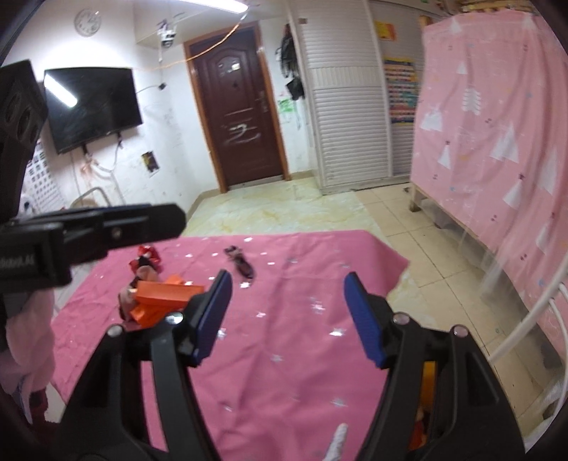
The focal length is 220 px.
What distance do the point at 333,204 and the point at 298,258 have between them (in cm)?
172.3

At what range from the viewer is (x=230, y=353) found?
188 mm

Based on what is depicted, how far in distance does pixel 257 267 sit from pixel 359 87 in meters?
1.946

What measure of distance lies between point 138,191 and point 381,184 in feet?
7.389

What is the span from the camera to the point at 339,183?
208.7cm

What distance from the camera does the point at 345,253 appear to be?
28.7 centimetres

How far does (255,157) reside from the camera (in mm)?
2560

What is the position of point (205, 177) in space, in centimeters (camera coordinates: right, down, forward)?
(-105.4, -58.7, 260.3)

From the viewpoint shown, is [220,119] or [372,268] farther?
[220,119]

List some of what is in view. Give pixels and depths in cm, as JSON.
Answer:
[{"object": "orange box", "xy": [163, 298], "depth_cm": 21.7}, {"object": "dark scrap", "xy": [243, 266], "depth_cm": 28.9}, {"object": "pink worktop", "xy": [284, 354], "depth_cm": 18.0}]

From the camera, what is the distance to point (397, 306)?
95.9cm

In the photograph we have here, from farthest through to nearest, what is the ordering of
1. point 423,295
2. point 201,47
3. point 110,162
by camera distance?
point 201,47 > point 110,162 > point 423,295

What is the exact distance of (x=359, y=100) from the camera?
166.0 centimetres

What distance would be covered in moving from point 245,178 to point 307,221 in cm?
124.5

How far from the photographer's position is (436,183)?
1.193 m

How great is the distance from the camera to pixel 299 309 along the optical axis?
22.5 cm

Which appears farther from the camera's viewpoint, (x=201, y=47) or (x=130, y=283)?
(x=201, y=47)

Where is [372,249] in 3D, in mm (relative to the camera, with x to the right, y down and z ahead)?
(116, 36, 284)
